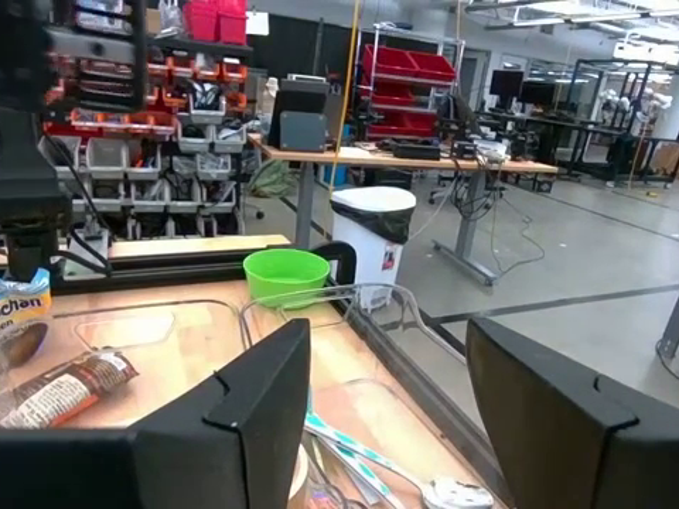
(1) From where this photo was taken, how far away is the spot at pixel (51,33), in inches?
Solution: 8.0 in
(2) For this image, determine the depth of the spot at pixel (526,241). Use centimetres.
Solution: 369.6 cm
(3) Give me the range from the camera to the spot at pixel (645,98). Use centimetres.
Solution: 520.9 cm
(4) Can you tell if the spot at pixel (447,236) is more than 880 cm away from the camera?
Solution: nope
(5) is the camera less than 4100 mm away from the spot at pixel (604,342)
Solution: yep
